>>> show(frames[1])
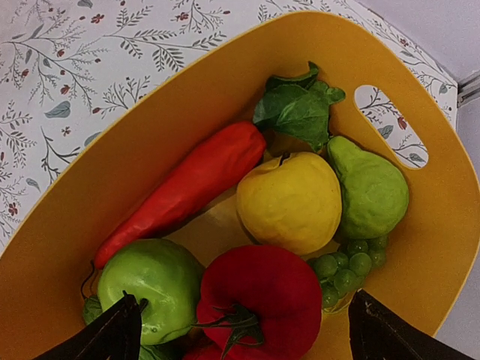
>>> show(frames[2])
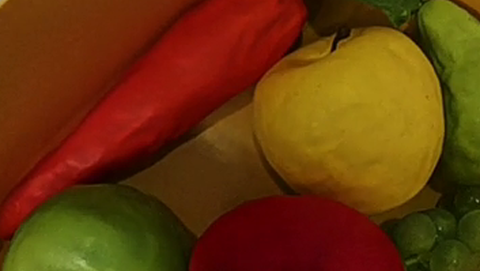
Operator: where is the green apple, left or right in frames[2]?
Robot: Left.
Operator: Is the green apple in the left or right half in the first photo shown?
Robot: Left.
